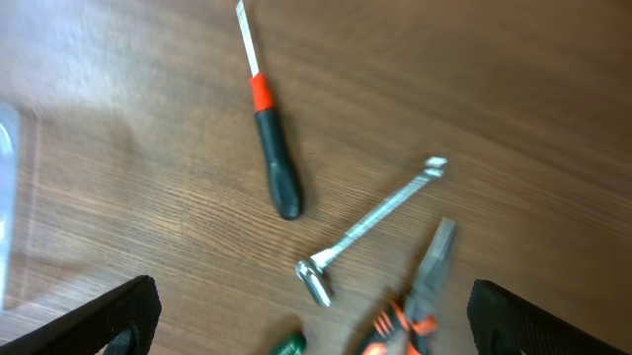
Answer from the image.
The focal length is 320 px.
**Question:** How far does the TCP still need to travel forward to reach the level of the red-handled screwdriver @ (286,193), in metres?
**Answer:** around 0.12 metres

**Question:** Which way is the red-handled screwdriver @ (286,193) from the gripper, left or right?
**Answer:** left

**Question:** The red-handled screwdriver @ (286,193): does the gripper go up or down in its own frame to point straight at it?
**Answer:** down

